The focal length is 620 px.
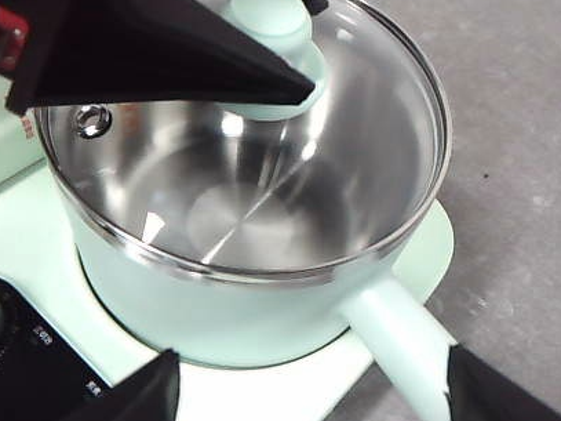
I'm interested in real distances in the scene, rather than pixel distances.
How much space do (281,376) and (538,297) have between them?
19.1cm

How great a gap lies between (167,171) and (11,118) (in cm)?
7.7

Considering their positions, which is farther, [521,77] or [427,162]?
[521,77]

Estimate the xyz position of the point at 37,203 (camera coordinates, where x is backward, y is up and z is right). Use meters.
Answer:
(-0.305, 0.003, -0.116)

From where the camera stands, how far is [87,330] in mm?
275

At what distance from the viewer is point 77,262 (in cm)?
29.2

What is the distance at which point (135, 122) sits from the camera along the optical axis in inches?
10.65

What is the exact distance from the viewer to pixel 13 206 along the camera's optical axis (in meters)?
0.30

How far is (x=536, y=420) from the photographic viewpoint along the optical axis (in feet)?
0.29

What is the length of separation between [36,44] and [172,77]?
0.128ft

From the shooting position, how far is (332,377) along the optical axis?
0.910ft

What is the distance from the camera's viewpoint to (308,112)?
0.28m

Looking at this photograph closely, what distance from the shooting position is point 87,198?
230 millimetres

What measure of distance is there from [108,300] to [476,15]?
406 millimetres

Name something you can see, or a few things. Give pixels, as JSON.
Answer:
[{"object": "glass lid", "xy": [274, 164]}]

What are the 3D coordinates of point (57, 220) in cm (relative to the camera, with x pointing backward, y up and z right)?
(-30.2, -0.5, -10.6)

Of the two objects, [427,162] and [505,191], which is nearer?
[427,162]
